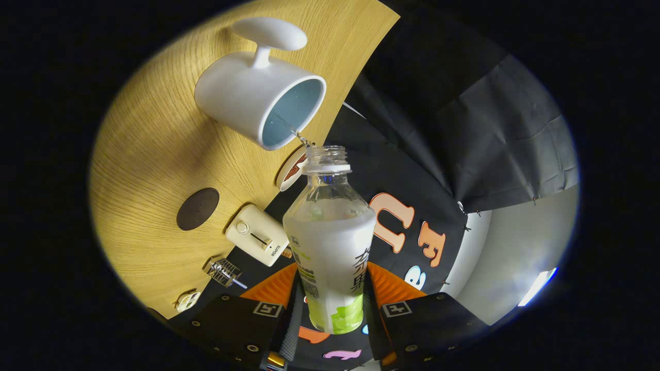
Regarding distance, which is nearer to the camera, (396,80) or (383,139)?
(396,80)

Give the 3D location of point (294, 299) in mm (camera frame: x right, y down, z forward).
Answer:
(-24, 74, 81)

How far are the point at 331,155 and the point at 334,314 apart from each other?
13.7cm

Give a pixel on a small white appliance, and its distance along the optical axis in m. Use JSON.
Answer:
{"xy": [257, 234], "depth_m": 0.382}

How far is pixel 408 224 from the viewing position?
0.92 metres

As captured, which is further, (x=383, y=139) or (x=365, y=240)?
(x=383, y=139)

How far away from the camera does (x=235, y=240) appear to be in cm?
36.0

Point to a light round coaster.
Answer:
[290,170]

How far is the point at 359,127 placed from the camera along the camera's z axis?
1.00 metres

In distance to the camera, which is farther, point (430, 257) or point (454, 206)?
point (454, 206)

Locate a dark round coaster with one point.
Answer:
(198, 207)

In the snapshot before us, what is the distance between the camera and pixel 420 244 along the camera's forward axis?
0.92 m

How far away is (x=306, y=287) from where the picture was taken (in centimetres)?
10.5

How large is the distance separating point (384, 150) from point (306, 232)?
1046 millimetres

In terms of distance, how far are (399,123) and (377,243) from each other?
2.686 feet

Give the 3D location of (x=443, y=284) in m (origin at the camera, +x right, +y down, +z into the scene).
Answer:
(0.899, 0.875, 0.965)

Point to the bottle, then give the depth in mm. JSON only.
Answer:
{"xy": [330, 242], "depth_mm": 81}

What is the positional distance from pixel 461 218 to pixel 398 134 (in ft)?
3.56

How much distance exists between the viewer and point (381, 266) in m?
0.76

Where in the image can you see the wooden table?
(154, 154)

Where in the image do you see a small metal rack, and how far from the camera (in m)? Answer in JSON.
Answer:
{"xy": [224, 272], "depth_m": 0.406}

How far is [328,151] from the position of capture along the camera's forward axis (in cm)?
9.2

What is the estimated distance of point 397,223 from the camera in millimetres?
891
